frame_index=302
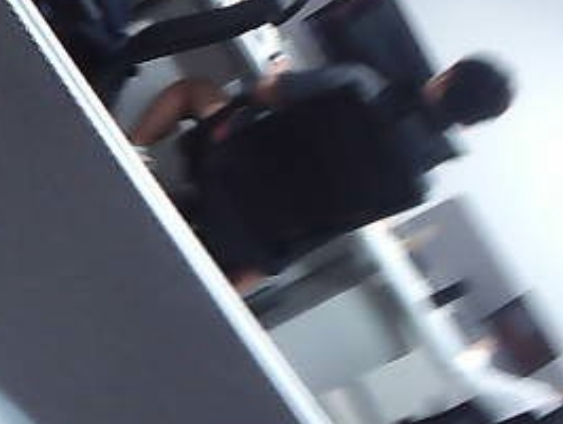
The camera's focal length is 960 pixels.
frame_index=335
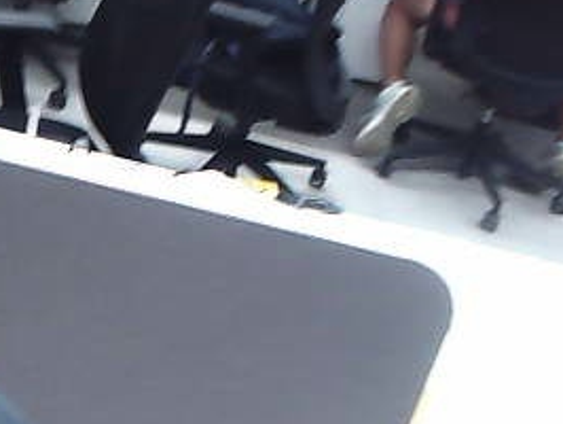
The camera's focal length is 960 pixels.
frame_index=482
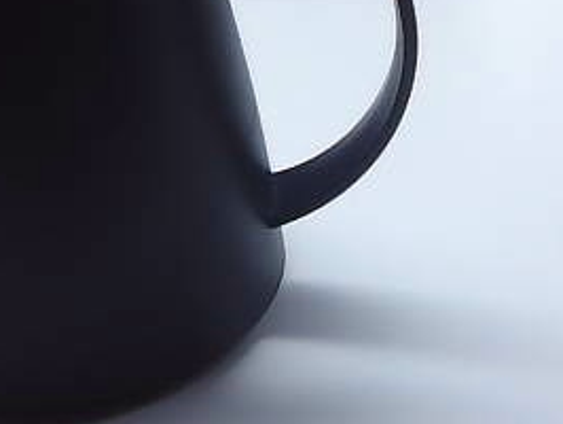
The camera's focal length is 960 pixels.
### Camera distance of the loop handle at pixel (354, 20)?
0.49 meters

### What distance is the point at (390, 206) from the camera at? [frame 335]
3.24 meters

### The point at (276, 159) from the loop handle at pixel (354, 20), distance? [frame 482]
0.13 meters

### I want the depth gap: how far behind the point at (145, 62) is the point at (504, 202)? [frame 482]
0.13 meters

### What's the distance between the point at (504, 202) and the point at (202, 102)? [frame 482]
0.15 meters

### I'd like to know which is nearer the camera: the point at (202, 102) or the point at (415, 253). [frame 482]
The point at (202, 102)

